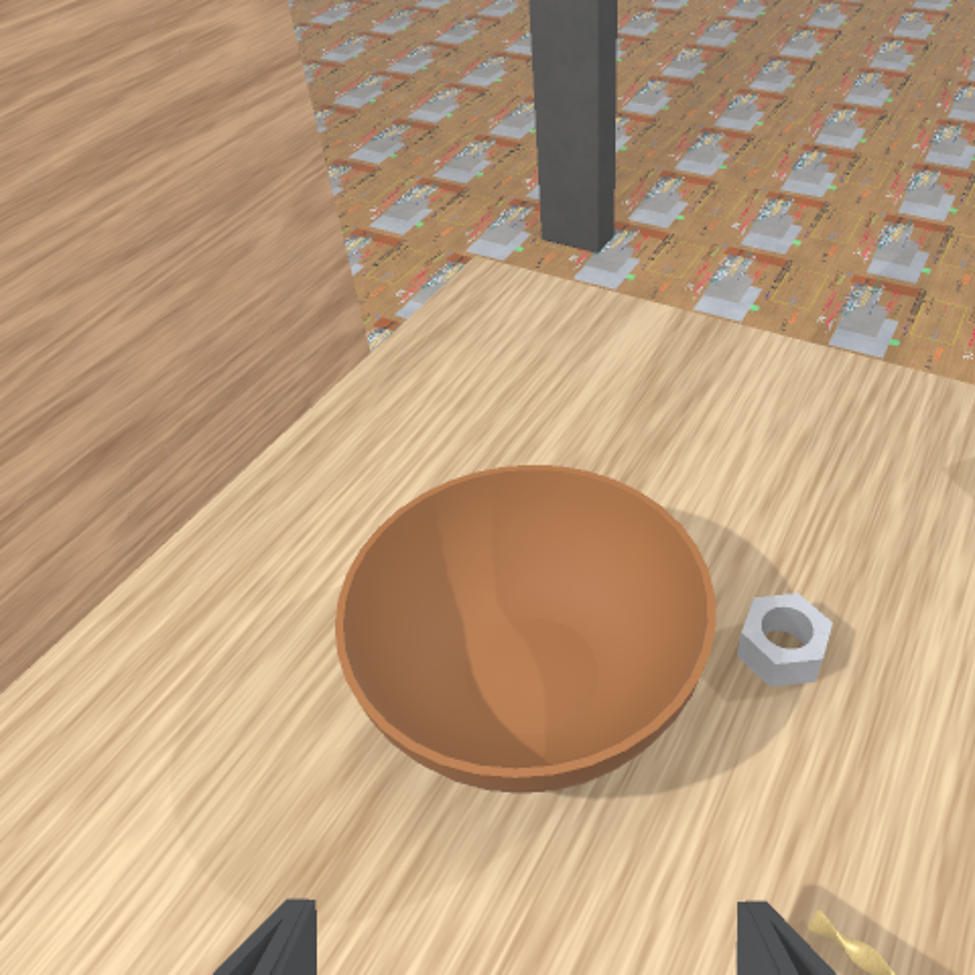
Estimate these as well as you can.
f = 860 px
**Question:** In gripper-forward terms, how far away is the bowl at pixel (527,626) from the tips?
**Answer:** approx. 0.217 metres

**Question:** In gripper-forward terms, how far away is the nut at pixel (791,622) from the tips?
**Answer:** approx. 0.206 metres

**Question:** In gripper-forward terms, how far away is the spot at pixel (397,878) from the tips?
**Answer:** approx. 0.148 metres

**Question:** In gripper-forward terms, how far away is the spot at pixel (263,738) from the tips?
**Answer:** approx. 0.190 metres

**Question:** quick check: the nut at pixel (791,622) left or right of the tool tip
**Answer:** right

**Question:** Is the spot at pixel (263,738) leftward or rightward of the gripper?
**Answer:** left

